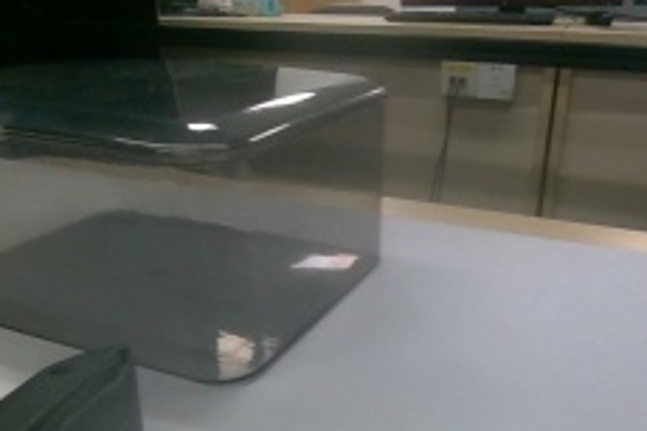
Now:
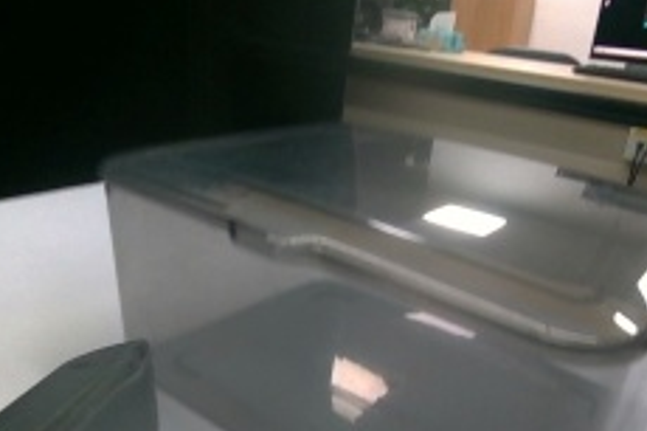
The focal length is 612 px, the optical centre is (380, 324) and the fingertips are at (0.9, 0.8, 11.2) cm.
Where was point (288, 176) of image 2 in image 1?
[11, 90]
